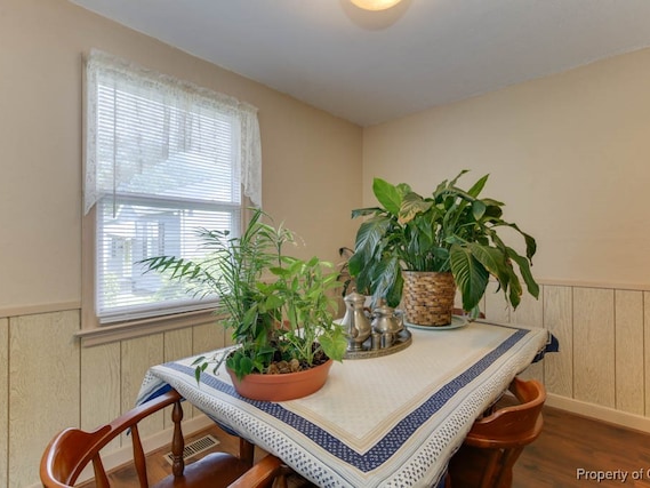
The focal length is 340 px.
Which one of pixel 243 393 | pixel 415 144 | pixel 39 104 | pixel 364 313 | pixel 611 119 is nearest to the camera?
pixel 243 393

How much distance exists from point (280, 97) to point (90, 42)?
125cm

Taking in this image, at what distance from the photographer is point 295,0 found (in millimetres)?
1682

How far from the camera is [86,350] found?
69.1 inches

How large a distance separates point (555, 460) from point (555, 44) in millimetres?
2364

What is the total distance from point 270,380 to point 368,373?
35 cm

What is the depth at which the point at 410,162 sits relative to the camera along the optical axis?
3.12m

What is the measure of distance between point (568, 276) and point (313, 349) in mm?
2125

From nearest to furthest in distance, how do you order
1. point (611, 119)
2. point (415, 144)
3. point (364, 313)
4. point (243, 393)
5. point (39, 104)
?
point (243, 393), point (364, 313), point (39, 104), point (611, 119), point (415, 144)

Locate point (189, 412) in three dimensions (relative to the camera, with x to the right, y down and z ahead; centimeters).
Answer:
(-85, 106, 219)

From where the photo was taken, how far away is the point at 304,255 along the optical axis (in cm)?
290

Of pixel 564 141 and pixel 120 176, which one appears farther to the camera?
pixel 564 141

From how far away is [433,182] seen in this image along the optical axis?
2.96m

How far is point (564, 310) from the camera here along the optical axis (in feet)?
7.66

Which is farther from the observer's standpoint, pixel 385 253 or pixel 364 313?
pixel 385 253

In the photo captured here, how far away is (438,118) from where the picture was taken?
116 inches

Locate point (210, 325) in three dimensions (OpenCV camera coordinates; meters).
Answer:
(-0.74, 0.53, 2.26)

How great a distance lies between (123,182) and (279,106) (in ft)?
4.33

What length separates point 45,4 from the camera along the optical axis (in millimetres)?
1633

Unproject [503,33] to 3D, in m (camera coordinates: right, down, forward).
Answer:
(1.01, -1.19, 1.92)

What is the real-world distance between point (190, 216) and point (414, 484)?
6.33 feet

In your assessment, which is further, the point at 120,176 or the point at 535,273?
the point at 535,273

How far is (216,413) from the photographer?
0.93 m
